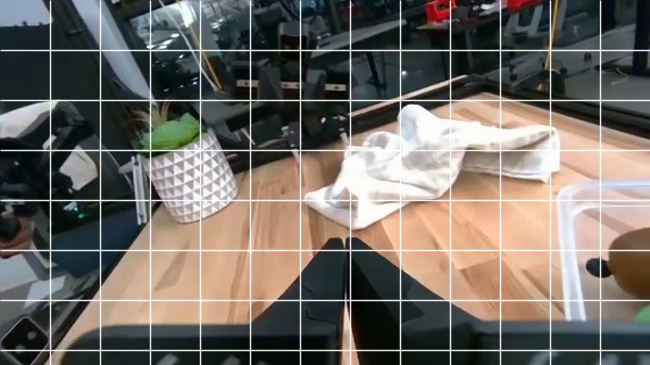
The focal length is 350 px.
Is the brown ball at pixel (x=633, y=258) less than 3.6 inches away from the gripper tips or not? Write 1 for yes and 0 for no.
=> 0
